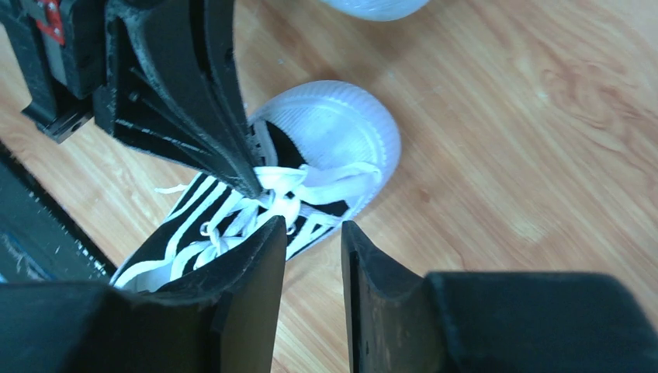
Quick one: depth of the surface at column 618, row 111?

0.182 meters

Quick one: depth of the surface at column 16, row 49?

0.108 meters

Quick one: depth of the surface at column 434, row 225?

0.225 meters

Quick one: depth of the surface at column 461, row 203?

0.216 meters

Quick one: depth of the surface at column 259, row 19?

0.223 meters

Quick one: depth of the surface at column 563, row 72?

0.184 meters

